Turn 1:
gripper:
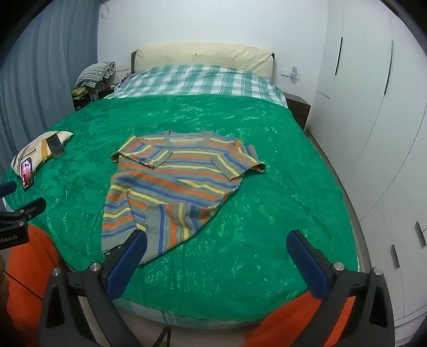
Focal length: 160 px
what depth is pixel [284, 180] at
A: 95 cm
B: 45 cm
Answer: B
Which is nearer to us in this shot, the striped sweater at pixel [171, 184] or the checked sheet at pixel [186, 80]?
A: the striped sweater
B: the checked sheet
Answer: A
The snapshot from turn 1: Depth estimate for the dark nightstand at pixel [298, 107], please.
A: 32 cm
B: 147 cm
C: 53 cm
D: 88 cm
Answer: B
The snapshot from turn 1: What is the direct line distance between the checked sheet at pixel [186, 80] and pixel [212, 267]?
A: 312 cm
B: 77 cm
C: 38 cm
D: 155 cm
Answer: D
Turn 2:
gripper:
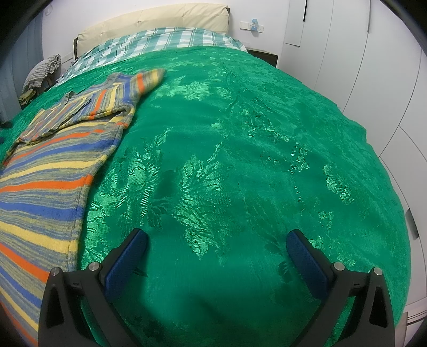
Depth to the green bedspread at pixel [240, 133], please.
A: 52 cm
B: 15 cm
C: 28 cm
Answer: B
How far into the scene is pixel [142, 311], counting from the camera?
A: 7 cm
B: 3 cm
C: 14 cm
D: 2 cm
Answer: A
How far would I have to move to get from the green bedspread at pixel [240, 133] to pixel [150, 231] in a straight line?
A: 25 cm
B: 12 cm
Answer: B
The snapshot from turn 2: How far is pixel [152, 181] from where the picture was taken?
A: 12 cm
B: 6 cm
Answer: A
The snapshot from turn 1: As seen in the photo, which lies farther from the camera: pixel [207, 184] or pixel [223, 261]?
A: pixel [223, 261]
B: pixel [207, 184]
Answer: B
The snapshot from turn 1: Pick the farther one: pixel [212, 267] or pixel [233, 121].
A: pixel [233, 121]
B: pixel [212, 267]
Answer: A
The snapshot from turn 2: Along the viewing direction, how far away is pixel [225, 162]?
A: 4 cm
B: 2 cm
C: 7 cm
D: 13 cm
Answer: D
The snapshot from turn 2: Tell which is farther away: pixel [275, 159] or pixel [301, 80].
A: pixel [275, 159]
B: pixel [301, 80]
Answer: B
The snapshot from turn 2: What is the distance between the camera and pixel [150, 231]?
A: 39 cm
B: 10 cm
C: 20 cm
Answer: B
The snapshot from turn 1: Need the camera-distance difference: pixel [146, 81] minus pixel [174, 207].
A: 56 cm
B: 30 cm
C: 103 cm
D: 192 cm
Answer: C
